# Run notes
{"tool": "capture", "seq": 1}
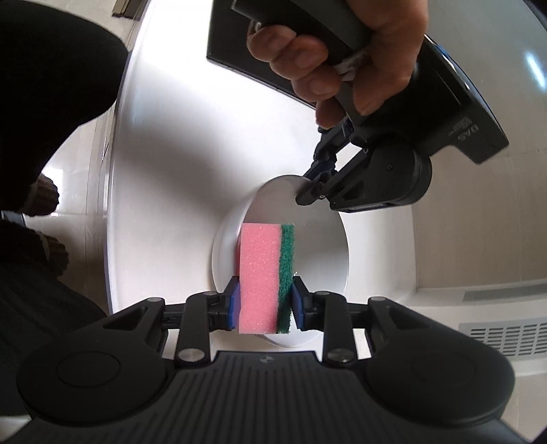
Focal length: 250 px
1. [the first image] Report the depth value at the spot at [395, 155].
14.4 cm
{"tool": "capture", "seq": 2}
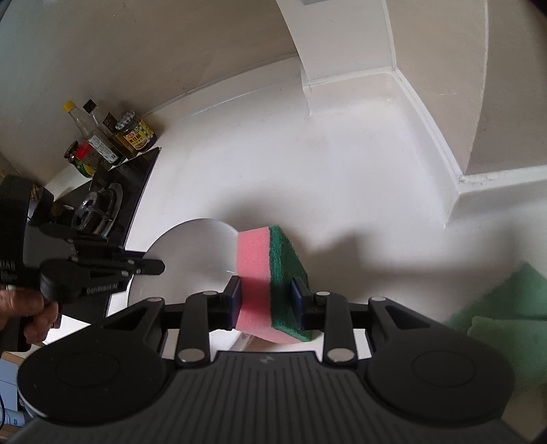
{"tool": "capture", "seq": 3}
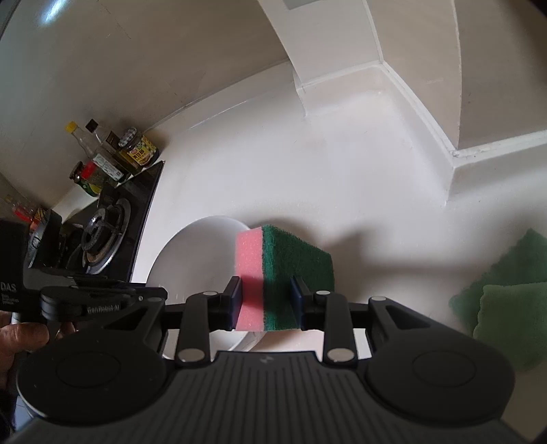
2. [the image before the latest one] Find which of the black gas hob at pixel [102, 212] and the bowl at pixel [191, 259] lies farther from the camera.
the black gas hob
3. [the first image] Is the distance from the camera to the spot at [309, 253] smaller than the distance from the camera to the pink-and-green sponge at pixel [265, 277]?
no
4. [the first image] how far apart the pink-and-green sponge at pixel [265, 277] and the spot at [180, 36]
31.3 cm
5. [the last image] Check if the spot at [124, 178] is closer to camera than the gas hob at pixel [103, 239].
no
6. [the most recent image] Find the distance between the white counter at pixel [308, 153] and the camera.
37.2 cm
